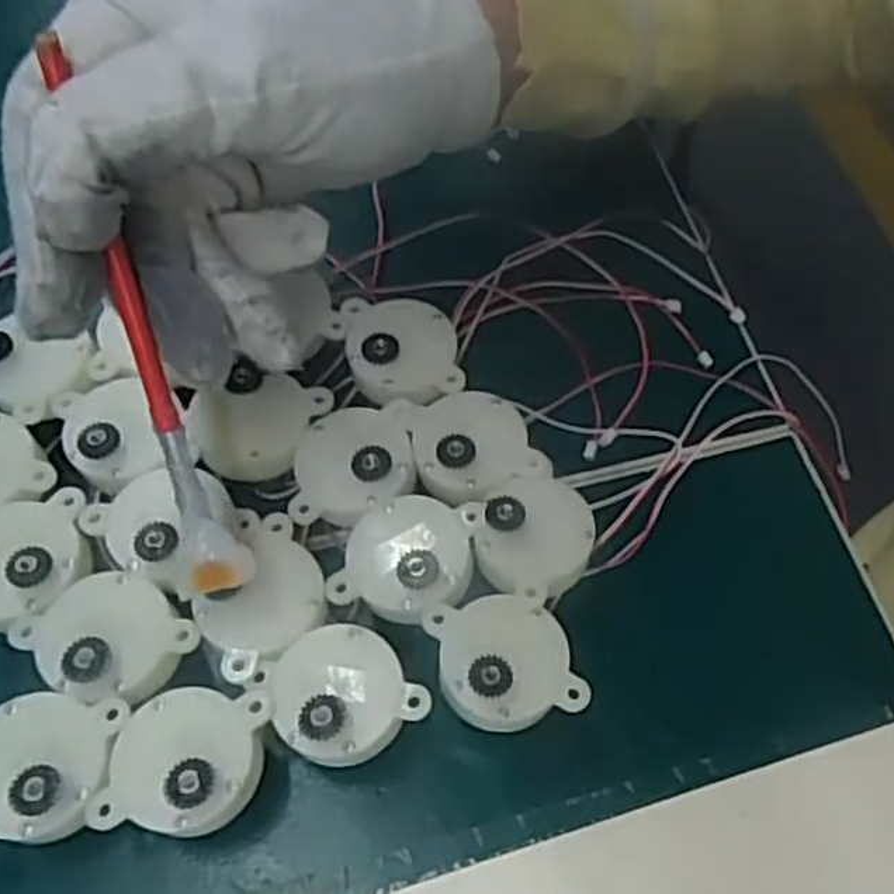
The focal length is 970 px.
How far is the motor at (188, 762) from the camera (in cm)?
23.3
